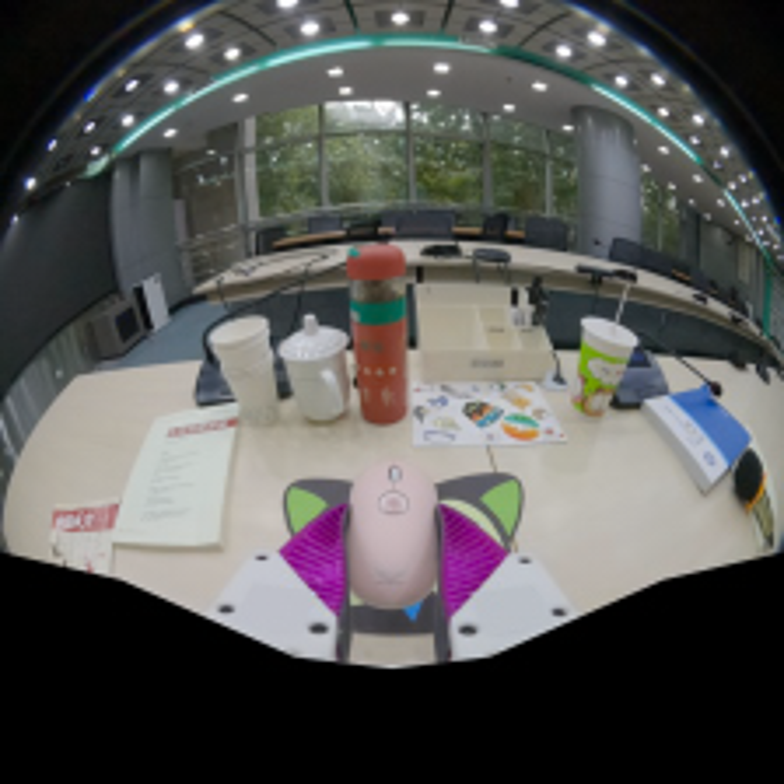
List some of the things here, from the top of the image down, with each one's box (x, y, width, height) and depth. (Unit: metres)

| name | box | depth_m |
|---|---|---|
| red water bottle | [346, 245, 64, 179] | 0.298 |
| beige storage box | [416, 284, 137, 98] | 0.481 |
| white lidded mug | [280, 315, 70, 109] | 0.343 |
| white lidded mug | [210, 315, 70, 109] | 0.331 |
| white paper cup | [210, 315, 60, 53] | 0.332 |
| white paper cup | [570, 318, 67, 102] | 0.316 |
| white paper cup | [220, 360, 60, 67] | 0.373 |
| sticker sheet | [410, 382, 157, 66] | 0.418 |
| white paper document | [116, 402, 122, 144] | 0.281 |

